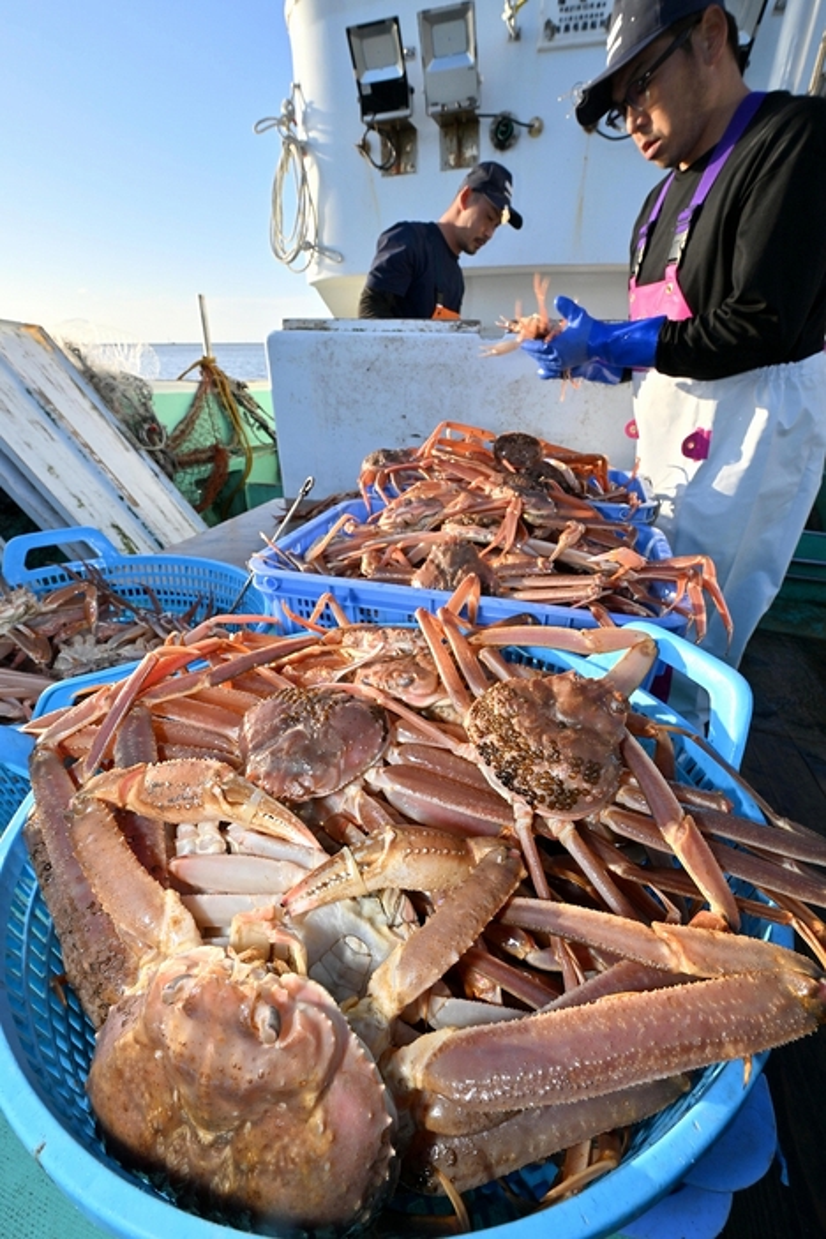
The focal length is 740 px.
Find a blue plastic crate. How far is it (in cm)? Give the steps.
Position in the image: (412, 599)
Edges: (253, 570), (683, 616)
Size in the image = sqrt((683 - 253)^2 + (616 - 570)^2) = 432 px
Real size ≈ 65.8 cm
Distance = focal length * real size / size in the image = 740 * 65.8 / 432 = 112.7 cm
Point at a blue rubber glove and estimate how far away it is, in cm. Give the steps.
Position in the image: (604, 339)
Edges: (555, 336), (655, 345)
Size in the image = sqrt((655 - 555)^2 + (345 - 336)^2) = 100 px
Real size ≈ 19.7 cm
Distance = focal length * real size / size in the image = 740 * 19.7 / 100 = 145.8 cm
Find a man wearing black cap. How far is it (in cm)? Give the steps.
Position in the image: (438, 251)
Edges: (373, 316), (509, 173)
Size in the image = sqrt((509 - 373)^2 + (316 - 173)^2) = 197 px
Real size ≈ 59.4 cm
Distance = focal length * real size / size in the image = 740 * 59.4 / 197 = 223.1 cm
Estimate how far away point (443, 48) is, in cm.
295.9
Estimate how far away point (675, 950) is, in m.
0.642
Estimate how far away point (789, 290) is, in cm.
122.4
